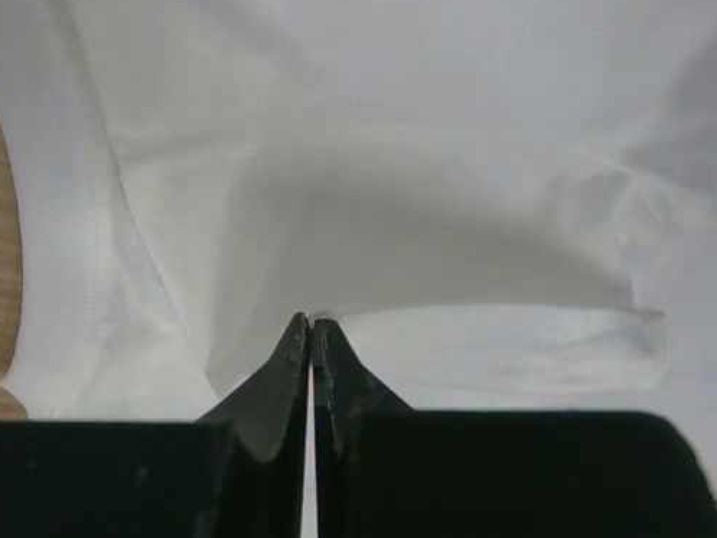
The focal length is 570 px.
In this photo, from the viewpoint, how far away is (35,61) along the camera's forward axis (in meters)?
0.161

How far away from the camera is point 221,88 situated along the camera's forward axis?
7.15 inches

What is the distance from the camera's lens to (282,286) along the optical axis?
0.231 meters

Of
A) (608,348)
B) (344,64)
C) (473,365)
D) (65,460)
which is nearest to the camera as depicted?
(65,460)

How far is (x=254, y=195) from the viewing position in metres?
0.206

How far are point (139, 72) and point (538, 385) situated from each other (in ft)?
0.850

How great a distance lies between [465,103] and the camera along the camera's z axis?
0.694 ft

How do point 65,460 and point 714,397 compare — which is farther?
point 714,397

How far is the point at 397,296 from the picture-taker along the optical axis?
253 mm

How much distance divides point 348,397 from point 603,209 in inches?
8.34

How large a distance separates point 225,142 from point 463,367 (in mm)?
170

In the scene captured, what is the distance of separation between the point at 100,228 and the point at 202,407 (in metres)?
0.098

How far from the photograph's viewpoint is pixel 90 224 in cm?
19.2

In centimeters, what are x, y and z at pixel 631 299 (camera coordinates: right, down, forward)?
(14.5, 1.6, 30.9)

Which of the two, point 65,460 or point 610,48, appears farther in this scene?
point 610,48

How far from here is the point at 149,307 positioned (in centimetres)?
21.6

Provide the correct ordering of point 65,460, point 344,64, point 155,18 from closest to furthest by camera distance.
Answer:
point 65,460
point 155,18
point 344,64

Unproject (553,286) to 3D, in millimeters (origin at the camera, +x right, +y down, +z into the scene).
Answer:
(95, 8, 283)

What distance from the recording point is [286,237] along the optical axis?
0.720 ft

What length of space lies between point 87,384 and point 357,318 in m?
0.115

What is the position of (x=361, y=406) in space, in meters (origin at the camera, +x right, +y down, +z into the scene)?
(0.000, 0.021, 0.089)

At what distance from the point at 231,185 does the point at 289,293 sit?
0.055m

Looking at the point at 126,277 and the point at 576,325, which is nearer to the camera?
the point at 126,277
